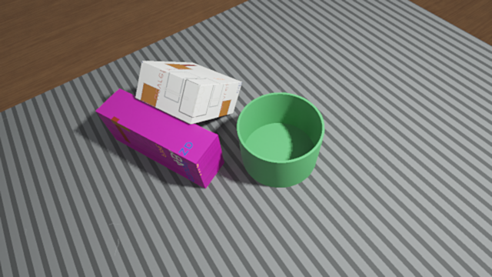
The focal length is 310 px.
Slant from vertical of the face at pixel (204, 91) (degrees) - 0 deg
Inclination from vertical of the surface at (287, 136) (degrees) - 90 deg
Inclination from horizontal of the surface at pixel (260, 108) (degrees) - 89 deg
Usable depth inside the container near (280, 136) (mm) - 49 mm
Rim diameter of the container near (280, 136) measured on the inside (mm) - 81 mm
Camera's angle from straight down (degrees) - 34 deg
